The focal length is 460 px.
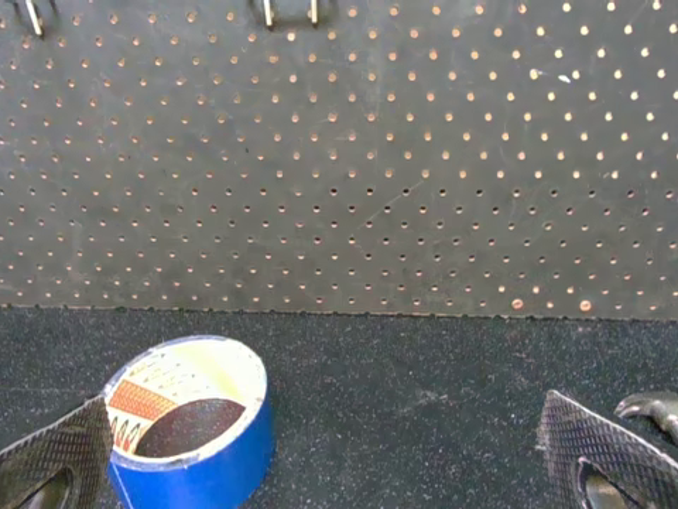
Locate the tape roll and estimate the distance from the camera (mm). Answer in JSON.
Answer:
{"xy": [188, 416], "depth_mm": 287}

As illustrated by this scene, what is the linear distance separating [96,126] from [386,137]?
203mm

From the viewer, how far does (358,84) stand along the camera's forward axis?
29.7cm

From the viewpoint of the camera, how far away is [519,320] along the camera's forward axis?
0.36 metres

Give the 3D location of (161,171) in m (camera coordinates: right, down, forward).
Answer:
(-0.129, -0.060, 0.332)

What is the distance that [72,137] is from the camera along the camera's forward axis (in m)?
0.33

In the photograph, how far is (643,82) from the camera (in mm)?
287

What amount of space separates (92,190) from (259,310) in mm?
157

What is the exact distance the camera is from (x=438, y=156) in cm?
31.4

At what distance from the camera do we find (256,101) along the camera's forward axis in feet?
1.00

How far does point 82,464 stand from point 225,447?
5.63 inches

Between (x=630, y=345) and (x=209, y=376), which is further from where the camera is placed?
(x=630, y=345)

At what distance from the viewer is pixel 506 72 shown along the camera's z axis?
0.948 ft

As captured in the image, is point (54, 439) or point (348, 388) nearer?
point (54, 439)

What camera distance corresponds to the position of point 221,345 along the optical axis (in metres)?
0.27

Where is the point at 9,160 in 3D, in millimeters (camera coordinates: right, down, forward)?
(-247, -70, 337)

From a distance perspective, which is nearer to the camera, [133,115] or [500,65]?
[500,65]

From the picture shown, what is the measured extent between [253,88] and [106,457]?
25.8 cm
